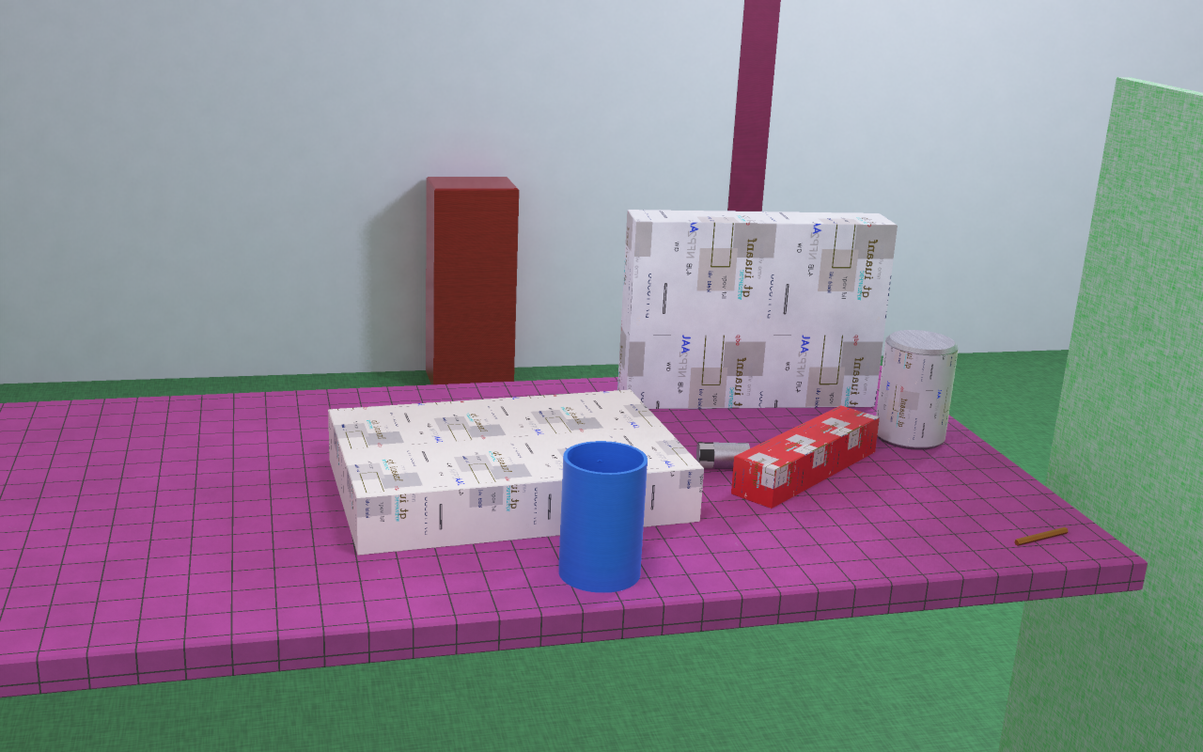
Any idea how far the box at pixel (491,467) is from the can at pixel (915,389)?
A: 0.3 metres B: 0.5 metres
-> B
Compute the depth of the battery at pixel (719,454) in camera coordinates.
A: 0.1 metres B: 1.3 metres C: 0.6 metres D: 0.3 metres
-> B
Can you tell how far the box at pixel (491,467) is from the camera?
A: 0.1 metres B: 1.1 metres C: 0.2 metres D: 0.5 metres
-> B
